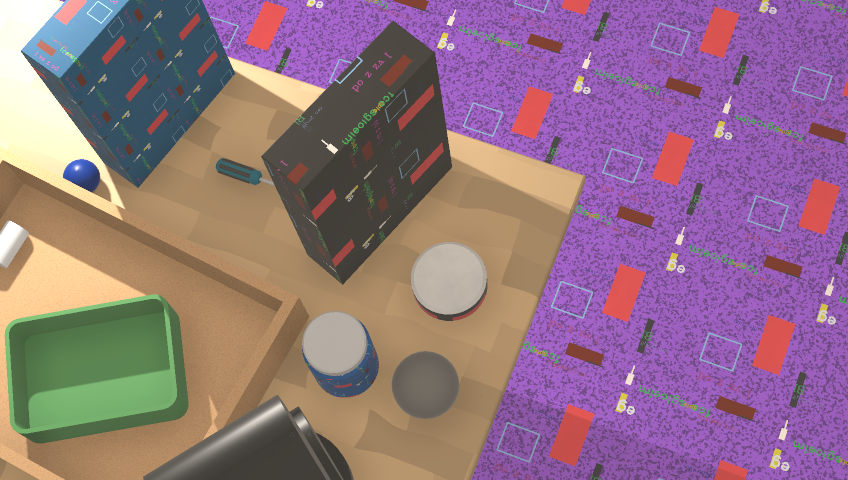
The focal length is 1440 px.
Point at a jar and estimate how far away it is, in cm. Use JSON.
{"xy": [340, 354], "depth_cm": 150.1}
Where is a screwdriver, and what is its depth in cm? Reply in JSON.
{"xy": [240, 172], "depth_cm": 167.6}
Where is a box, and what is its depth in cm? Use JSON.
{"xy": [363, 152], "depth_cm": 142.2}
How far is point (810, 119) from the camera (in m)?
2.516
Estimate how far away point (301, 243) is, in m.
1.660
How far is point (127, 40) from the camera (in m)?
1.486
